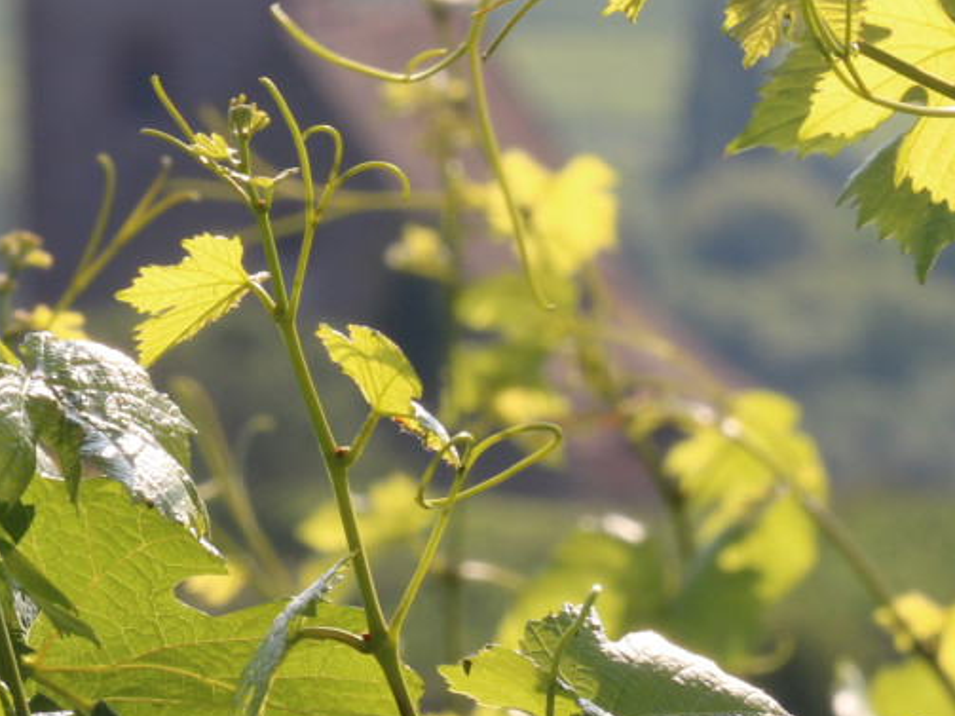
Determine the distance from the vine stem seen at (346, 511) to the green leaf seen at (207, 663). The segment joining the vine stem seen at (346, 511) and the green leaf seen at (207, 663) has a length of 12.7 centimetres.
Report the depth value at the green leaf seen at (207, 663). Relative to the camera, the green leaf seen at (207, 663) sits at a depth of 96.6 centimetres.
how far away is the vine stem seen at (346, 511) from the camera in this shot The camera is separated from the vine stem seen at (346, 511) by 86.4 centimetres.
